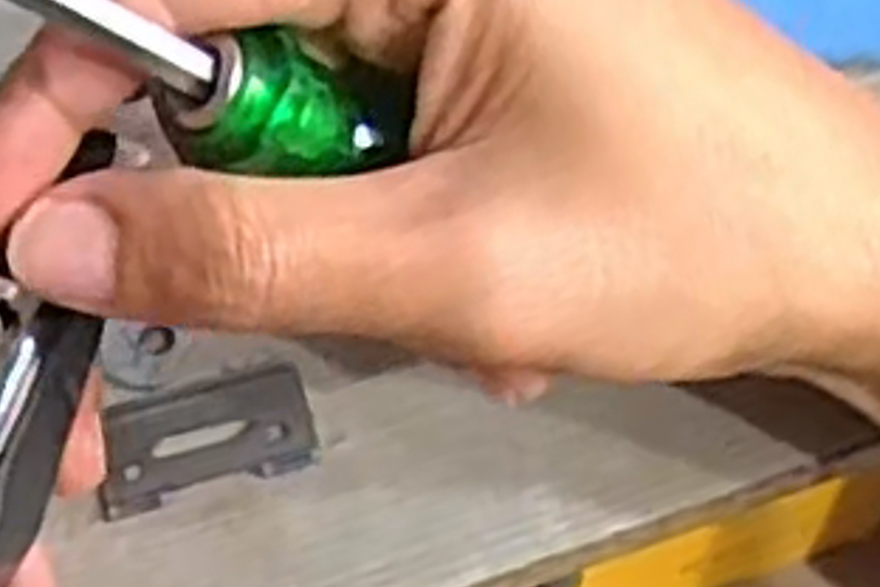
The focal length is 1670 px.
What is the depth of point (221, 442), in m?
0.31
